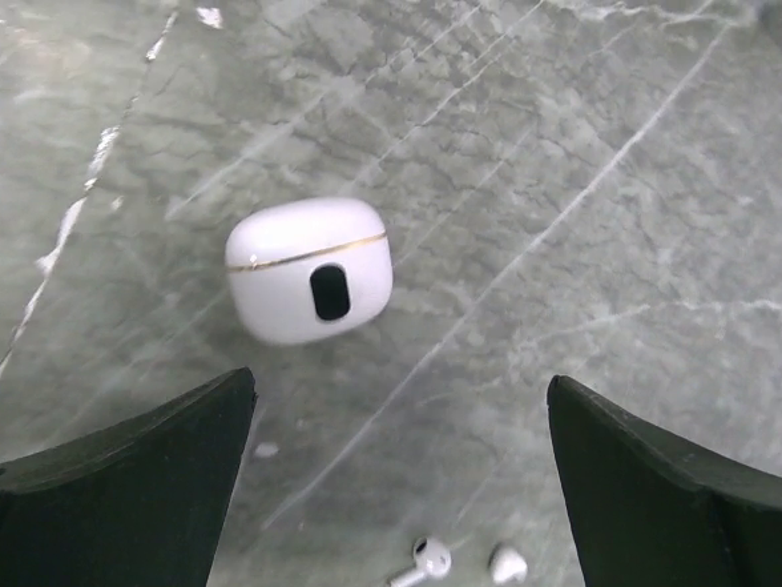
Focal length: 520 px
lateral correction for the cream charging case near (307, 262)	Left
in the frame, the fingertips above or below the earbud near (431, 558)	Above
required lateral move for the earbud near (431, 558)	Right
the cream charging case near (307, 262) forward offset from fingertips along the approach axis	3.3 cm
